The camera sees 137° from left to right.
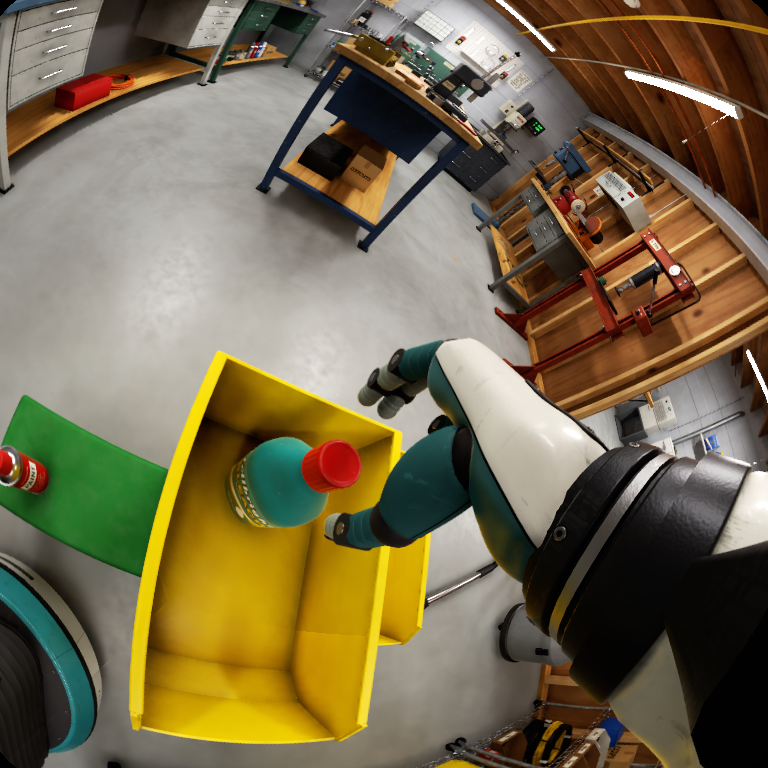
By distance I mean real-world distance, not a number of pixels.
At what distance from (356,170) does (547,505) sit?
6.623 ft

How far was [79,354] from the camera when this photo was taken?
69.0 centimetres

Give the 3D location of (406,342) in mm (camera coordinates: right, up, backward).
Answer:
(117, 216, -1653)

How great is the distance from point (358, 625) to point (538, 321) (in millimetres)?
3097

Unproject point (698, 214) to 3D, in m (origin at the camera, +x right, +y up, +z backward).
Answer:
(2.664, 1.436, -1.487)

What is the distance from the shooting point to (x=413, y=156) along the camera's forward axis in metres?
1.715

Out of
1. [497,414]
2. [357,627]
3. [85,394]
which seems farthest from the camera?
[85,394]

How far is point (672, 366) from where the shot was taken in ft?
5.113

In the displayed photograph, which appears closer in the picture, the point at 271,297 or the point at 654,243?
the point at 271,297

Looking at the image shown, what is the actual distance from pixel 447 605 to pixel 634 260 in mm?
2920

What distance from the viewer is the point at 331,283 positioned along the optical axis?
148.9 centimetres

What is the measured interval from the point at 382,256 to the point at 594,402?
183.2 cm

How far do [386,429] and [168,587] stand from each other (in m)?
0.349

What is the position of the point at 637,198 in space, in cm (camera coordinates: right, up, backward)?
(207.3, 151.7, -172.5)

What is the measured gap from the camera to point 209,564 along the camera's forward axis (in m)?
0.327

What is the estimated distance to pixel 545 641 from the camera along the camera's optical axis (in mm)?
995

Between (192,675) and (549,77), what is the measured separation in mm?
5610

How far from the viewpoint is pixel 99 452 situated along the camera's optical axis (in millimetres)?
452

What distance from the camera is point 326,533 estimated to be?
159 mm

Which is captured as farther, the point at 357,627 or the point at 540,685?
the point at 540,685

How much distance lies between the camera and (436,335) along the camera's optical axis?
1847 millimetres

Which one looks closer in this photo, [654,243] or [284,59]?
[654,243]

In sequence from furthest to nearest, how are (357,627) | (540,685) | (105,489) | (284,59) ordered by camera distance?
(284,59)
(540,685)
(105,489)
(357,627)
